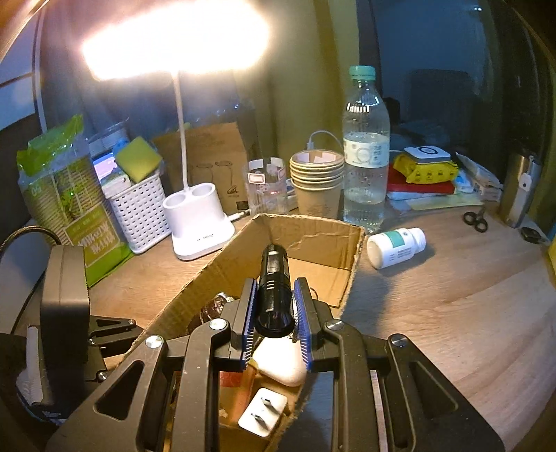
(1) Which is farther away in this picture, the spot at pixel [324, 53] or the spot at pixel [381, 148]?
Solution: the spot at pixel [324, 53]
(2) What depth would a depth sensor at the camera report for the spot at pixel [400, 263] in millimetres?
Solution: 244 millimeters
(3) How far does the spot at pixel [398, 159] lie from the point of view of this shot in millimetres?
Solution: 369 millimeters
(4) Which of these two is further from the camera: the spot at pixel [256, 148], the spot at pixel [414, 220]?
Solution: the spot at pixel [256, 148]
(5) At what distance from the camera does the spot at pixel [382, 195] appear in millimetres?
Solution: 267 millimeters
(6) From the spot at pixel [414, 220], how far is the spot at pixel [256, 148] in millimetres?
Solution: 318 millimeters
